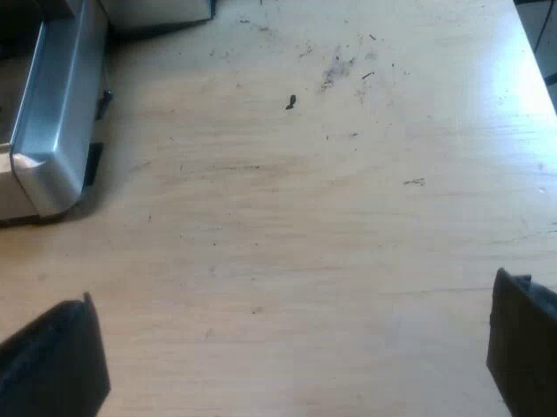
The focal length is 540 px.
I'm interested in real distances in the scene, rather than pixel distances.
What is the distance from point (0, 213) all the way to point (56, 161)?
0.168 ft

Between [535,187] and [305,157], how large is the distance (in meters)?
0.137

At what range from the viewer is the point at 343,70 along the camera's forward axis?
385 mm

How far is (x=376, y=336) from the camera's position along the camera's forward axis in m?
0.280

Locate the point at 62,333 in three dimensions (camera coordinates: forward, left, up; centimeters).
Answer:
(9.1, 3.6, -2.1)

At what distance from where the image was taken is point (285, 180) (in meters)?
0.344

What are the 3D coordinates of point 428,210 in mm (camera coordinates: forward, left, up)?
(314, -87, -1)

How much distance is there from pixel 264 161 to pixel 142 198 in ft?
0.274

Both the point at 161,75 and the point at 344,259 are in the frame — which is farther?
the point at 161,75

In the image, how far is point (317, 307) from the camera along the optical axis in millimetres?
294

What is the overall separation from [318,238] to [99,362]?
22.1 centimetres

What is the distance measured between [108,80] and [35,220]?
12.6 centimetres

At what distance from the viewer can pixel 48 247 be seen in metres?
0.348

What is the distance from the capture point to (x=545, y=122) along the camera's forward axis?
1.088 feet

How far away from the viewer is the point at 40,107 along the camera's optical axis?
1.103 feet

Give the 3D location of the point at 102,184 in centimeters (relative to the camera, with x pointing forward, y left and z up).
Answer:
(36.9, 11.9, 1.6)

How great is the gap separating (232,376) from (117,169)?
170mm

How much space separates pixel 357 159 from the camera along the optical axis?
0.342 meters

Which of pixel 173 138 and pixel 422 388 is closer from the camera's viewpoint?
pixel 422 388

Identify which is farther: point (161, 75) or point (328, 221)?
point (161, 75)

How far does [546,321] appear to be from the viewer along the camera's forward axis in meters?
0.083
